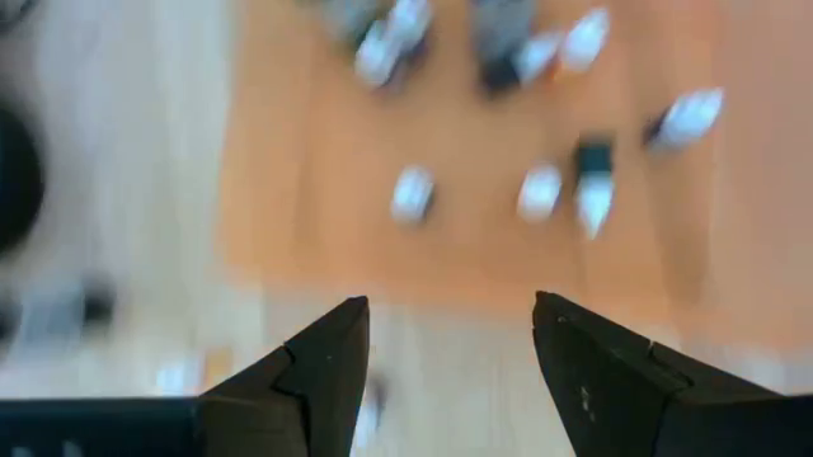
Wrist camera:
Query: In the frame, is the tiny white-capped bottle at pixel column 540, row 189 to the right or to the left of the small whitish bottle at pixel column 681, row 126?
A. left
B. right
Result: A
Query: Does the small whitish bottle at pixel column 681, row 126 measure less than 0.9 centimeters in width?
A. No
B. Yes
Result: A
